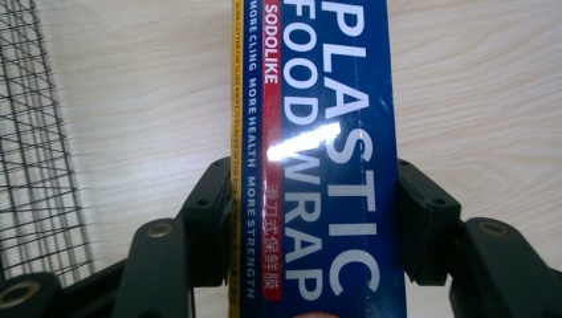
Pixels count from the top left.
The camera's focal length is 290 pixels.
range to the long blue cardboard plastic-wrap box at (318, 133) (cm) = 8
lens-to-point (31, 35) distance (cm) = 22
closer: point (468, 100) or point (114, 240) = point (114, 240)
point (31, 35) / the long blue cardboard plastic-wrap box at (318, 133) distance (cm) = 26
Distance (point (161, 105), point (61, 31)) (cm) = 9
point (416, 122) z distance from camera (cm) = 24
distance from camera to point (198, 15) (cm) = 23
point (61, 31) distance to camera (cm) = 22
